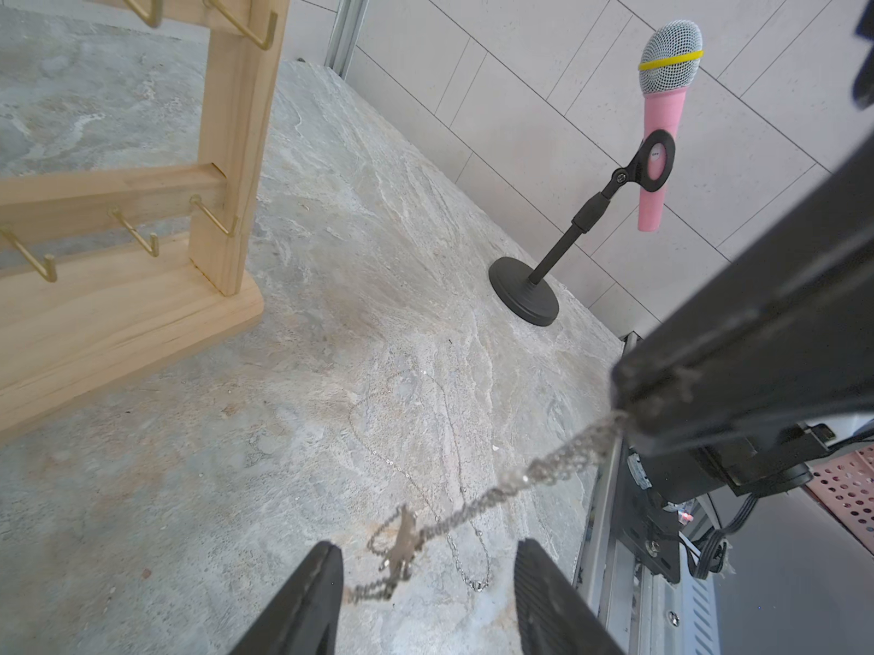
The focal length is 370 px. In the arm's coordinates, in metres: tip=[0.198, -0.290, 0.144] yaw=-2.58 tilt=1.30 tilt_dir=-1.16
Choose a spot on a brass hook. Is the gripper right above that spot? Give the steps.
Brass hook: at (2, 228)
Going straight down, the gripper lands at: (430, 550)
Gap right in the picture ≈ -0.164 m
Gap up in the picture ≈ 0.100 m
Picture right, in the arm's axes = (cos(yaw), sin(yaw)) = (cos(-2.58), sin(-2.58)) = (-0.846, -0.533)
Picture up, in the arm's axes = (-sin(yaw), cos(yaw)) = (0.533, -0.846)
Move = gap right × picture right + gap up × picture up = -0.164 × (-0.846, -0.533) + 0.100 × (0.533, -0.846) = (0.192, 0.003) m
Target = tip + move = (0.198, -0.290) + (0.192, 0.003) = (0.390, -0.287) m
Distance to move = √(0.192² + 0.003²) = 0.192 m
Lined up (within 0.02 m)? 0.192 ≥ 0.02, so no
